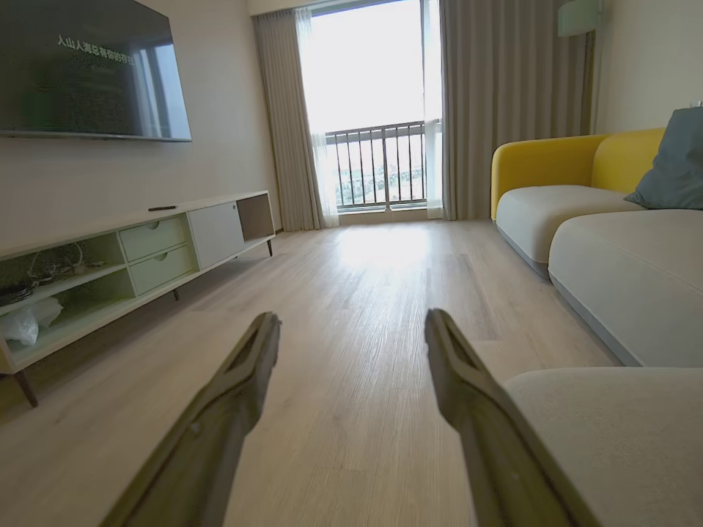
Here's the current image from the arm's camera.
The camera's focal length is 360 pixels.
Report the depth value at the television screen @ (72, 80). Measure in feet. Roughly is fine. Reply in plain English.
About 5 feet from the camera.
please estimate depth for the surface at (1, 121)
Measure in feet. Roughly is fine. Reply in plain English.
The surface at (1, 121) sits about 4 feet away.
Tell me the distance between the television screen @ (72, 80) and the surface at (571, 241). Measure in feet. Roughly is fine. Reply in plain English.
Around 7 feet.
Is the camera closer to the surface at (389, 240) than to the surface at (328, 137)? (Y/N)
Y
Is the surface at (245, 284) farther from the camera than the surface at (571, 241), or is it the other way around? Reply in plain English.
The surface at (245, 284) lies farther out.
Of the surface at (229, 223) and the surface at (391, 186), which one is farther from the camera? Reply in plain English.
The surface at (391, 186), I'd say.
